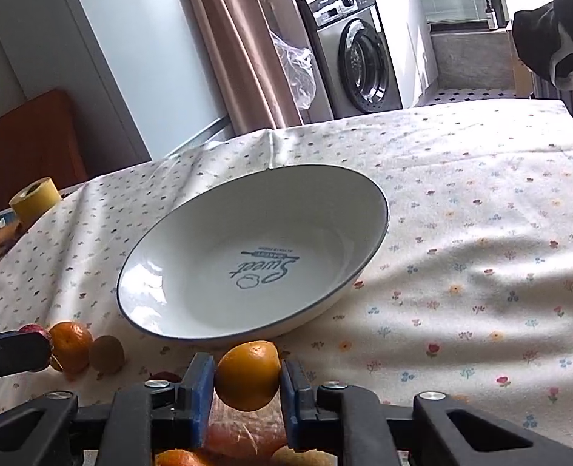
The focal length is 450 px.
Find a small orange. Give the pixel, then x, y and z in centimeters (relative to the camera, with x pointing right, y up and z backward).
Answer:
(248, 375), at (-1.1, -4.1, -12.7)

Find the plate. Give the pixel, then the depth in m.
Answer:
(177, 269), 0.364 m

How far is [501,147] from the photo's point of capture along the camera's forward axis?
1.299 feet

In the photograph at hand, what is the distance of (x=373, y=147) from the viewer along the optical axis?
47.8cm

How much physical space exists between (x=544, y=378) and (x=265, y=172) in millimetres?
289

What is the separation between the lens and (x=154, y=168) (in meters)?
0.644

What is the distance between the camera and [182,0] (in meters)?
1.171

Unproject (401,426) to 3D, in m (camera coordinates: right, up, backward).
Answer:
(0.025, -0.041, -0.088)

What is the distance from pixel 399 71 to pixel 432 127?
1.917 metres

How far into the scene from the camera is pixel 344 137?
525 millimetres

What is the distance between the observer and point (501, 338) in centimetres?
22.6

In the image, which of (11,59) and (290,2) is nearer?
(11,59)

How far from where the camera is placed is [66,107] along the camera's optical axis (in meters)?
1.134

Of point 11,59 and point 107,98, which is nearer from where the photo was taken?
point 107,98

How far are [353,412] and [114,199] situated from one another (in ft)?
1.870

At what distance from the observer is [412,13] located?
7.589 feet

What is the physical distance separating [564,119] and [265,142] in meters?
0.367

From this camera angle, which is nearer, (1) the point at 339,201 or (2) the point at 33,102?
(1) the point at 339,201

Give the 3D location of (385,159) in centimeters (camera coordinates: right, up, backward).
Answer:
(10.0, 7.4, -44.7)
